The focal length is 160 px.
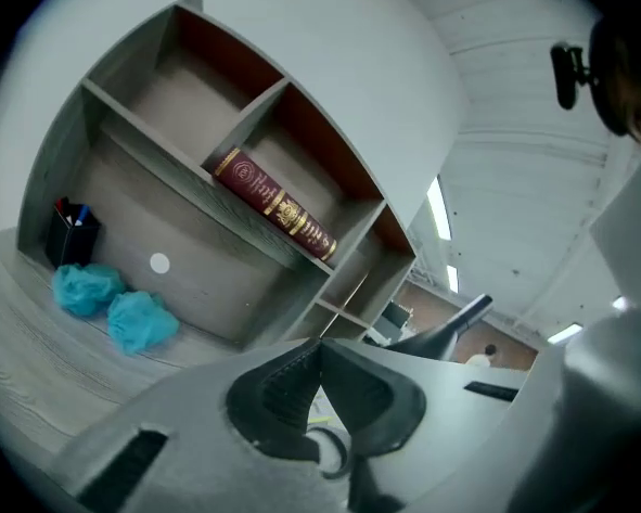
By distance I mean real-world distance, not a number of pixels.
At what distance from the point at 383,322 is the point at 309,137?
2.540 m

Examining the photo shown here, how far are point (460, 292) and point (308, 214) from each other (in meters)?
5.494

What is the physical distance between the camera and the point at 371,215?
13.78 inches

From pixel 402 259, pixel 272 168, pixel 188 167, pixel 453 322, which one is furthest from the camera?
pixel 402 259

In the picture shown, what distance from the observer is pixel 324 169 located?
0.396 meters

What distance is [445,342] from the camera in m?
0.248

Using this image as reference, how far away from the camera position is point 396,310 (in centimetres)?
230.9

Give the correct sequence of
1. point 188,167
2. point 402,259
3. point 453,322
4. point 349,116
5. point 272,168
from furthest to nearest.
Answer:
point 402,259 → point 349,116 → point 272,168 → point 453,322 → point 188,167

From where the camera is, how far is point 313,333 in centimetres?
55.4

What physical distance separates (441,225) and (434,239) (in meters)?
1.161

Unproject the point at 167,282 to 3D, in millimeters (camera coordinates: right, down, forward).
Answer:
(-356, 60, 296)

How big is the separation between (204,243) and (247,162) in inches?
9.43

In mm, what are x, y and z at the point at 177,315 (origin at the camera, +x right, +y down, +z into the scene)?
(-361, 147, 321)

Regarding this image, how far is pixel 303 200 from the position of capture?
1.309 feet

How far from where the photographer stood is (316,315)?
0.532 meters

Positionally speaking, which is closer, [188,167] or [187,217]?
[188,167]

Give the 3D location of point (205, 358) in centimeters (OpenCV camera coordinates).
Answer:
(-26.2, 23.3, 29.1)

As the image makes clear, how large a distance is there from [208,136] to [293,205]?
0.270m

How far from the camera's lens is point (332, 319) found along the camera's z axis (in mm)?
573

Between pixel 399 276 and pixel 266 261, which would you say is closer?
pixel 266 261

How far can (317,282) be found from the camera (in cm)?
35.3

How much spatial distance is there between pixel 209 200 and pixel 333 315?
1.676 feet

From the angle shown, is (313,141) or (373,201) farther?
(373,201)
